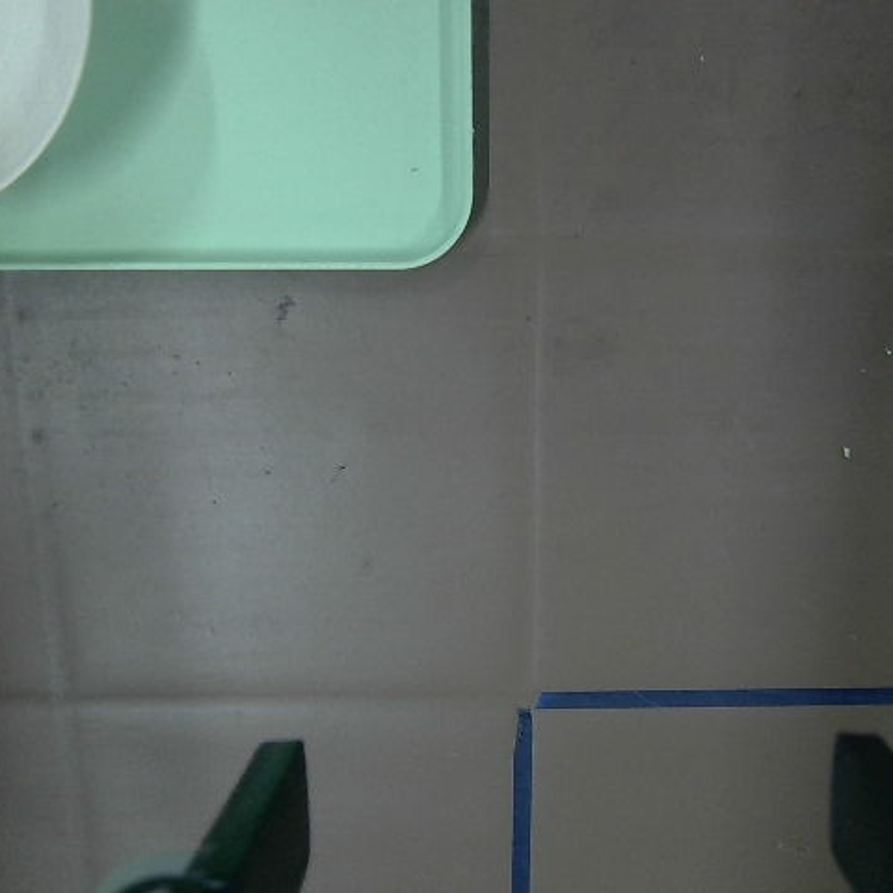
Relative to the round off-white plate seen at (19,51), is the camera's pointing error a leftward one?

no

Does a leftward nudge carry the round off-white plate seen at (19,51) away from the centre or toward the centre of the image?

away from the centre

